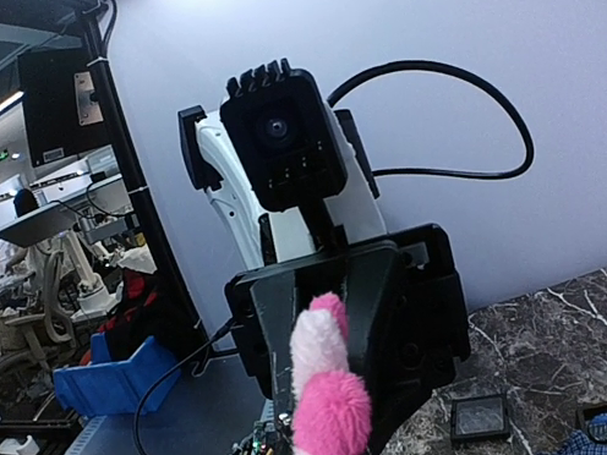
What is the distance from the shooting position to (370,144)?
67.6 centimetres

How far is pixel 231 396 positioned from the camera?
2.124ft

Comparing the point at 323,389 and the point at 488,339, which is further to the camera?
the point at 488,339

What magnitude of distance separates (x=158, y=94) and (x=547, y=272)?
781mm

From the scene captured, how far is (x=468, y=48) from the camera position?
61.0 centimetres

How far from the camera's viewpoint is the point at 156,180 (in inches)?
28.97

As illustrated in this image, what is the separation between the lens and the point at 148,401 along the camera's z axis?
2.152ft

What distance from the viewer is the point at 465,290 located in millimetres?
724

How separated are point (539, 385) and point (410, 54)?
0.53 m

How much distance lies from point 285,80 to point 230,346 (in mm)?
748

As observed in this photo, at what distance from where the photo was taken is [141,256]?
108.7cm

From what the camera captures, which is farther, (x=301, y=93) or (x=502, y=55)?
(x=502, y=55)

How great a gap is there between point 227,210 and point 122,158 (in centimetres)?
32.7

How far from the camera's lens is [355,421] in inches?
2.52

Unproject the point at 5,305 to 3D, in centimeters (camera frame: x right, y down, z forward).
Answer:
(-222.8, 55.5, 254.8)

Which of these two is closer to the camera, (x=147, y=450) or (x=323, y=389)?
(x=323, y=389)

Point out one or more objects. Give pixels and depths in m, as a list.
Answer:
- brooch (327,423): 0.063 m

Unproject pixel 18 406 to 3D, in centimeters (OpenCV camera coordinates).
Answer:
(-195.7, 119.4, 222.5)
